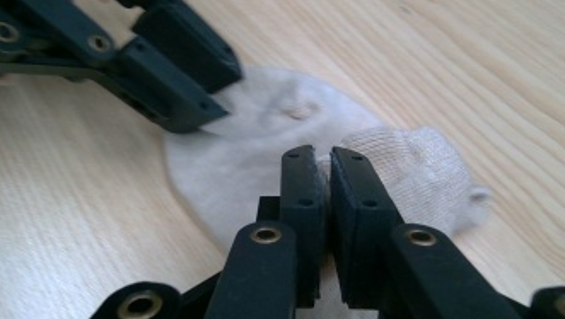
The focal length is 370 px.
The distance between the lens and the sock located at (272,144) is 13.3 centimeters.
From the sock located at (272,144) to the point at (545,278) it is 10.9 centimeters.
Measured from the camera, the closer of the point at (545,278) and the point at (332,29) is the point at (545,278).
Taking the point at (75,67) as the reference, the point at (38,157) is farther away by 2.9 centimeters.
